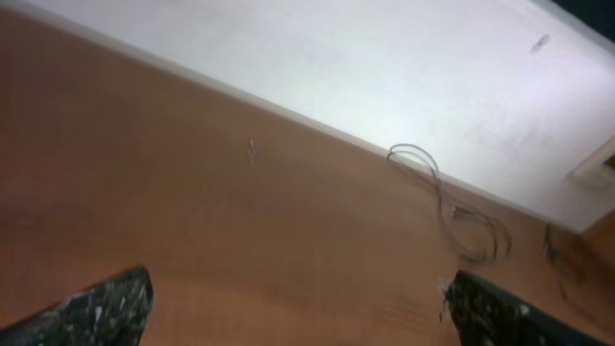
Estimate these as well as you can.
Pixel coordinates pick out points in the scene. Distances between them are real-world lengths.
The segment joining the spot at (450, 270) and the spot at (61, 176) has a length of 0.530 m.
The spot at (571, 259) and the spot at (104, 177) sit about 0.985 m from each other.
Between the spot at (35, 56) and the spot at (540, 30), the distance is 0.829 m.
